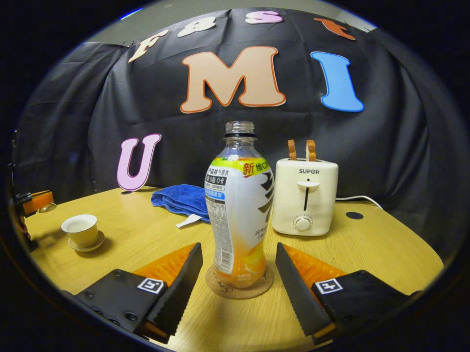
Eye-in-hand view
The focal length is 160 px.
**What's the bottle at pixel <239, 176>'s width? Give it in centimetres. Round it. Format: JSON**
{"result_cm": 5}

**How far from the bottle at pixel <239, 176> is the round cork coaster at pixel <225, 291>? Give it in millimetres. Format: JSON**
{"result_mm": 154}

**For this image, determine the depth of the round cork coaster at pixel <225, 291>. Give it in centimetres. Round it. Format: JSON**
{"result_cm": 14}

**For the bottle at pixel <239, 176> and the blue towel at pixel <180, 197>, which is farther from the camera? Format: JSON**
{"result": "blue towel"}

